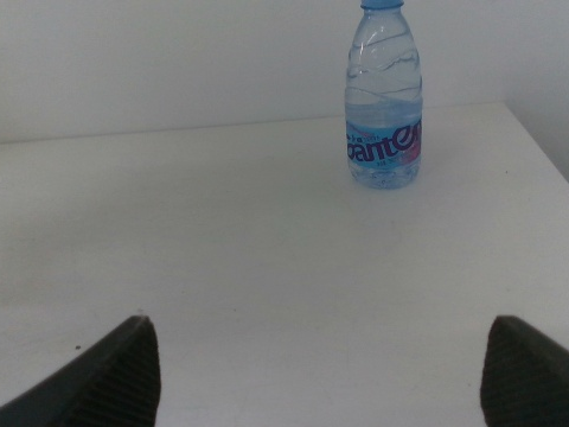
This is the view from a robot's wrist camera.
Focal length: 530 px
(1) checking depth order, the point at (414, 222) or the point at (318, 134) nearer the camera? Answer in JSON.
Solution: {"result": "point at (414, 222)"}
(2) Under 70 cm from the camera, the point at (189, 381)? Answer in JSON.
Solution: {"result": true}
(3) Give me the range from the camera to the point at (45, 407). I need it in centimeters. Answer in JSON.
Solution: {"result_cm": 8.0}
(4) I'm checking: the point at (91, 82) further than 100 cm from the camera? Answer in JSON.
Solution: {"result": false}
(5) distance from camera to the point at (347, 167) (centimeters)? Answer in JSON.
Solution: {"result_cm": 51.4}
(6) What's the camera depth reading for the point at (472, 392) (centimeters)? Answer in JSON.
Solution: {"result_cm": 28.3}
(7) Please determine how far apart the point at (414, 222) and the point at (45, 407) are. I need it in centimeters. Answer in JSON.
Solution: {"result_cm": 37.2}
